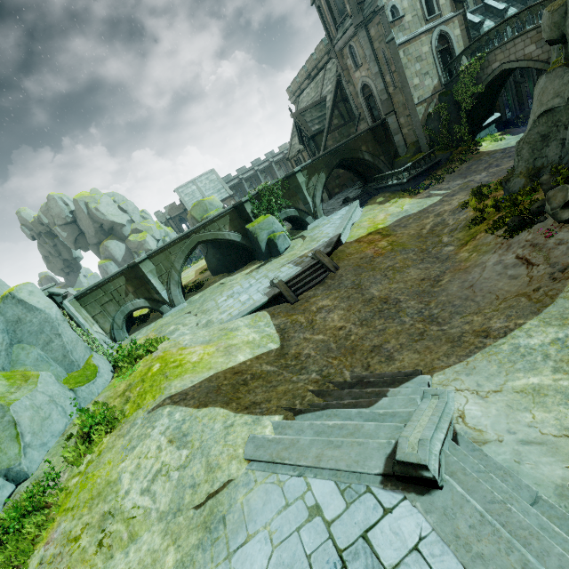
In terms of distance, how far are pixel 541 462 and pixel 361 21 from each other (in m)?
30.7

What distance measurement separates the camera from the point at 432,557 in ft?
12.3

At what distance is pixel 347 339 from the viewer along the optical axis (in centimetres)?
1048

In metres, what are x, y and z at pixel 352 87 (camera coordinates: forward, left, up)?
(28.12, -6.72, 19.47)

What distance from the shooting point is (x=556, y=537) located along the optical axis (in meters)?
3.56

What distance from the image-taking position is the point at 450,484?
4344 millimetres

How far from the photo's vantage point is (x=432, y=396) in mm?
6379

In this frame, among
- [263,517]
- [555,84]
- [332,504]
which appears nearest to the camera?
[332,504]

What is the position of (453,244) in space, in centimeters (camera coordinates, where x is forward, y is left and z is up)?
(1360, -810, 189)

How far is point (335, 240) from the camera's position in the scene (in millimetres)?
18250

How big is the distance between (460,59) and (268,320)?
85.3 feet

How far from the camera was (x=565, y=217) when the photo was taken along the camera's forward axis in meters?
8.30

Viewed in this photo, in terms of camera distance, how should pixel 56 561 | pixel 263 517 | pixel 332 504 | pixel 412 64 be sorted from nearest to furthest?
pixel 332 504 < pixel 263 517 < pixel 56 561 < pixel 412 64

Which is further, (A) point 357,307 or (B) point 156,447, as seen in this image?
(A) point 357,307

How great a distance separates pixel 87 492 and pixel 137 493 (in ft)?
5.48

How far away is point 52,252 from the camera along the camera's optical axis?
58.5 metres

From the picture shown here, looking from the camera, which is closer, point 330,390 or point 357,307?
point 330,390

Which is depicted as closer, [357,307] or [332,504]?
[332,504]

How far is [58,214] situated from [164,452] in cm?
5757

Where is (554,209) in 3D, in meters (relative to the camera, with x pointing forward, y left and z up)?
(8.68, -8.23, 2.29)

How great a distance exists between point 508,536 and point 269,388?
6.43 m

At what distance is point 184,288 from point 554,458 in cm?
2789

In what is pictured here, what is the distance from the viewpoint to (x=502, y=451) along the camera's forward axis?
16.2 ft
